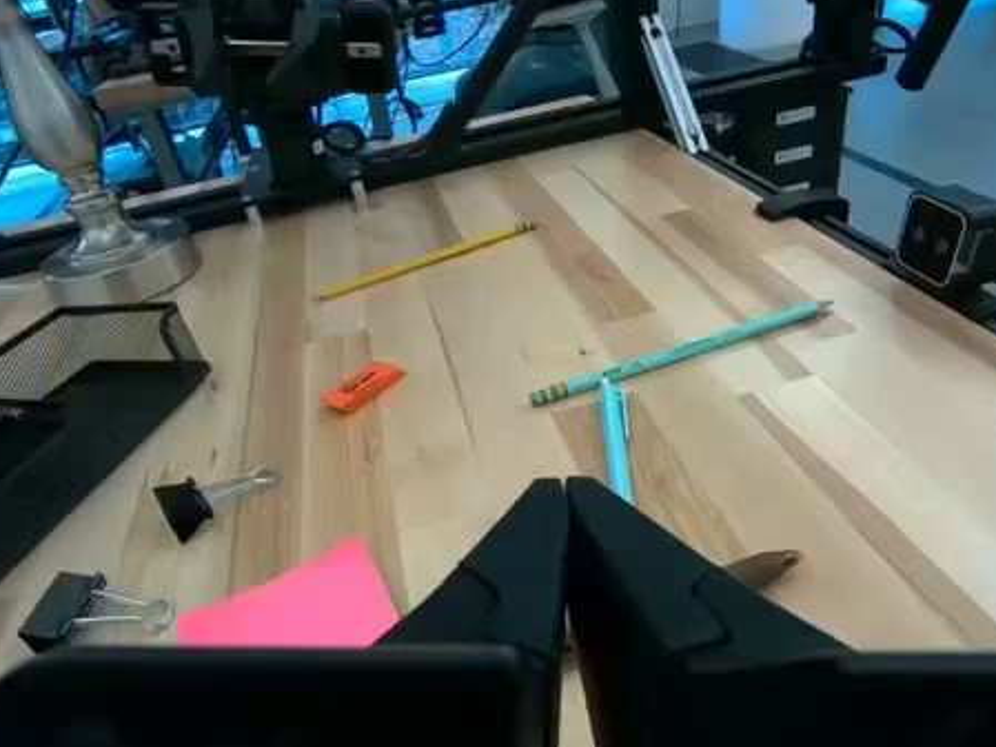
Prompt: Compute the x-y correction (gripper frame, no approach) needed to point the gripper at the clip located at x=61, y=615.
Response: 7.7 inches to the left; 5.3 inches down

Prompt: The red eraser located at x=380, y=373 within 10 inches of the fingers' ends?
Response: no

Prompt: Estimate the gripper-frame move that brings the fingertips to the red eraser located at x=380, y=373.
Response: 3.3 inches to the left; 3.3 inches down; 12.3 inches forward

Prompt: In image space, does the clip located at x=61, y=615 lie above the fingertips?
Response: no

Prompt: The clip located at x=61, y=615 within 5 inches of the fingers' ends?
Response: no

